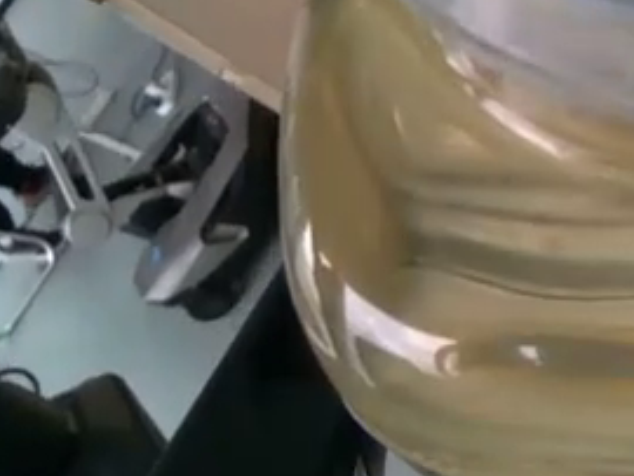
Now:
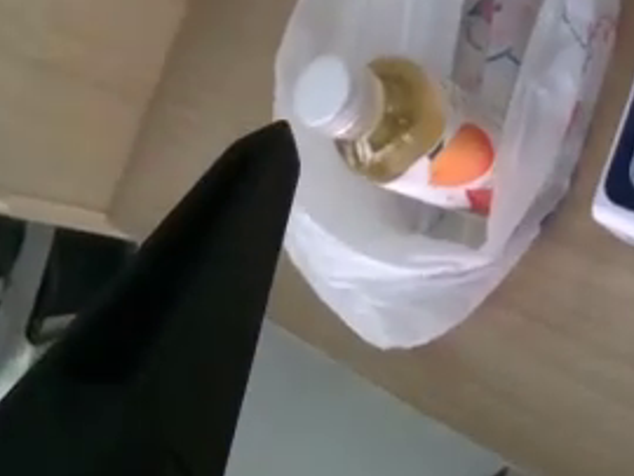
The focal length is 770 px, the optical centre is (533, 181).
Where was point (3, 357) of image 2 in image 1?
[178, 248]
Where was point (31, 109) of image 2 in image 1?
[279, 10]
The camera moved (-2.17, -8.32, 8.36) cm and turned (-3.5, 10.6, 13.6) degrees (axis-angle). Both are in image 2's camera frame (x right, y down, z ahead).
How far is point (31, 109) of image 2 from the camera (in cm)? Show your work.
Match in image 1: (279, 10)
Lens distortion: small
Without the rotation = (279, 10) rotated by (3.5, -10.6, -13.6) degrees = (61, 32)
Shift in y = 32 - 109 = -77 px
Pixels from centre = 32 - 181 = -149 px
Depth = (focal length * move down - pixels from centre * move ahead) / shift = (770 * (-8.32) - (-149) * 8.36) / (-77) = (-6406.4 - (-1245.64)) / (-77) = -5160.76 / (-77) = 67.0 cm
